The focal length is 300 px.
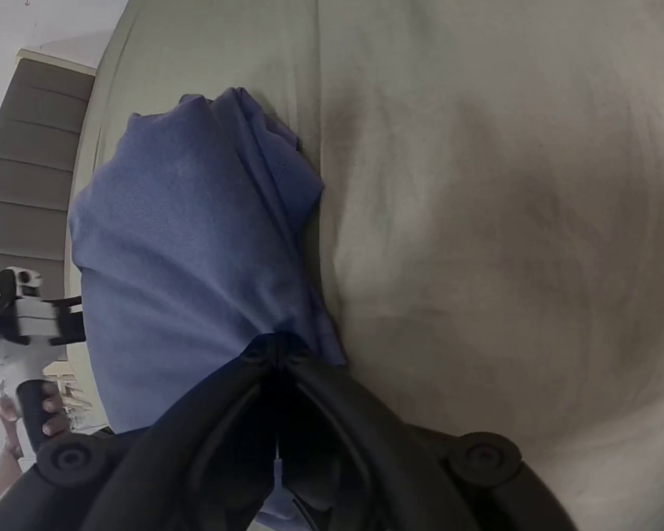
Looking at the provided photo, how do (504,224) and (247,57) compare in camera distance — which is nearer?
(504,224)

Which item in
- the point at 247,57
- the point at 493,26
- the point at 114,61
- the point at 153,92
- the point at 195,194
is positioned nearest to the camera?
the point at 493,26

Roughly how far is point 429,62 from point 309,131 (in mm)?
52

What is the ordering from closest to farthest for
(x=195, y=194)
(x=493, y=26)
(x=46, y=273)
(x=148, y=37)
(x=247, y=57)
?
1. (x=493, y=26)
2. (x=195, y=194)
3. (x=247, y=57)
4. (x=148, y=37)
5. (x=46, y=273)

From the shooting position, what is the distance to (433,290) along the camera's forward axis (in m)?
0.081

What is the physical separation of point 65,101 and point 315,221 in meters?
1.248

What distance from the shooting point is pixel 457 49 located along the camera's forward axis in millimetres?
71

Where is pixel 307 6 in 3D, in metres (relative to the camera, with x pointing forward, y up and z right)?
(0.102, 0.119, -0.005)

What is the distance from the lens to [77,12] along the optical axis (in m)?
0.481

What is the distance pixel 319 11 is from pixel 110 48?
97.3 cm

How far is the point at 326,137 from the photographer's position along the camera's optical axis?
100 millimetres

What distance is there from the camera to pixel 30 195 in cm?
57.8

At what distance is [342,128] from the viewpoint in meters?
0.096

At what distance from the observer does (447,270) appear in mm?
79

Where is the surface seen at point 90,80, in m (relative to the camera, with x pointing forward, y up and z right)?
(0.741, 0.720, -0.952)

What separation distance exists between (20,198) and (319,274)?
106.7cm

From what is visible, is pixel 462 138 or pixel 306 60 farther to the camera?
pixel 306 60

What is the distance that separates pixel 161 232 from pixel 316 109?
0.265ft

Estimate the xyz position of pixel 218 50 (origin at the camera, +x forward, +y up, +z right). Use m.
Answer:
(0.144, 0.137, -0.068)

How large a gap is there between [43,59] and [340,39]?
54.49 inches

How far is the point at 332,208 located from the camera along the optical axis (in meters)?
0.102

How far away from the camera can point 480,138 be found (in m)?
0.071
